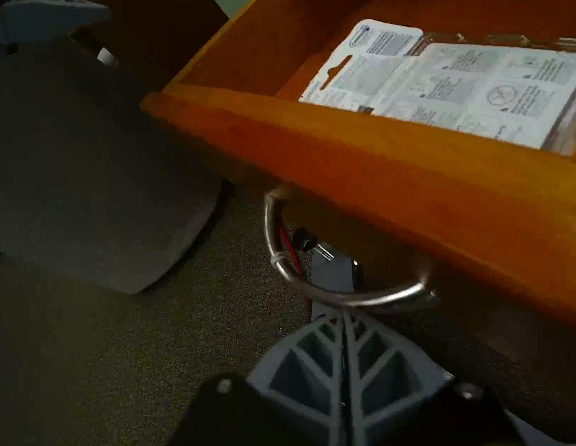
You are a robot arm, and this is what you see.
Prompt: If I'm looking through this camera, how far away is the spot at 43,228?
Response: 0.993 meters

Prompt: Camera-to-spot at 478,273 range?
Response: 0.062 meters

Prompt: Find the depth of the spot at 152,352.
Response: 1.112 meters

